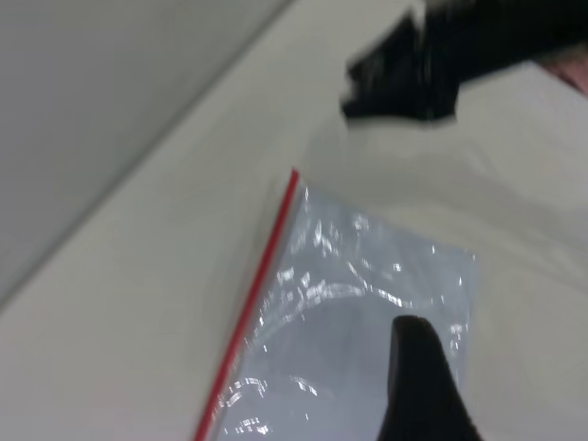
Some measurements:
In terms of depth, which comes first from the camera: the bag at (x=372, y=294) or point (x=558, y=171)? I'd say the bag at (x=372, y=294).
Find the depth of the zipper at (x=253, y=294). It's about 54.8 centimetres away.
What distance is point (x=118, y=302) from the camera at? Depth: 52.1 centimetres.
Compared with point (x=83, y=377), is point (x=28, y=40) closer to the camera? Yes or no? yes
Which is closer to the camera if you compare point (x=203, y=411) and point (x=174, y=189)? Point (x=203, y=411) is in front.
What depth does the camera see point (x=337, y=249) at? Point (x=337, y=249) sits about 57.5 centimetres away.
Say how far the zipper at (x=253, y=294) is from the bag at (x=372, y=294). Roughly 11.5 centimetres.
